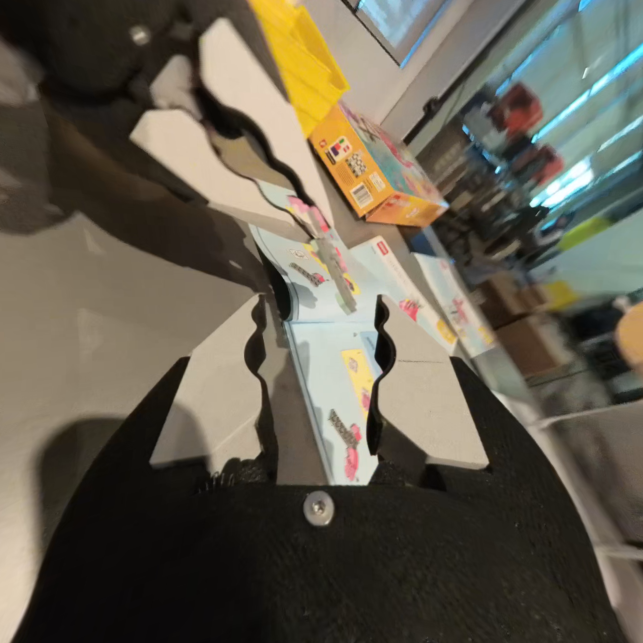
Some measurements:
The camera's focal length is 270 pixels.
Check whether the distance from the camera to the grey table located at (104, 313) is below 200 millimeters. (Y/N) Y.
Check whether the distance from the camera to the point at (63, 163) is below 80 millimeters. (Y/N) N.
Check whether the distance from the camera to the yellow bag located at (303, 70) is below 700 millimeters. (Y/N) Y.
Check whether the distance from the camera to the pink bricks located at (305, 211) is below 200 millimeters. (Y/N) Y.
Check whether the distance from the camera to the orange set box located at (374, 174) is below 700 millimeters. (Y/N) Y.
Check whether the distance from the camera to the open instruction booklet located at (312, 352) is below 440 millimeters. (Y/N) Y.
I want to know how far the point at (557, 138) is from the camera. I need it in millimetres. I'd estimate 4358 millimeters.
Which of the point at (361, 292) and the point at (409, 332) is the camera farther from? The point at (361, 292).
